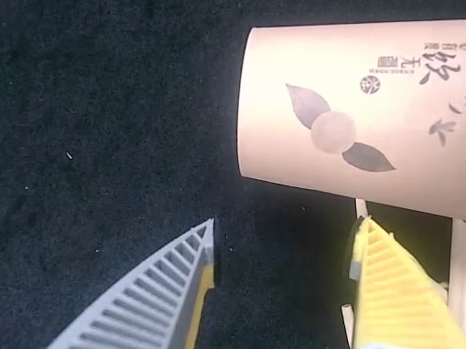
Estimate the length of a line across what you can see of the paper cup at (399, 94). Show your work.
True span ≈ 5.6 cm
Opposite edges: (399, 22), (399, 206)
Apparent span = 206 - 22 = 184 px
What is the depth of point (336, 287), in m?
0.176
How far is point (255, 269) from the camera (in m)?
0.176
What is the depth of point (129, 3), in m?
0.183
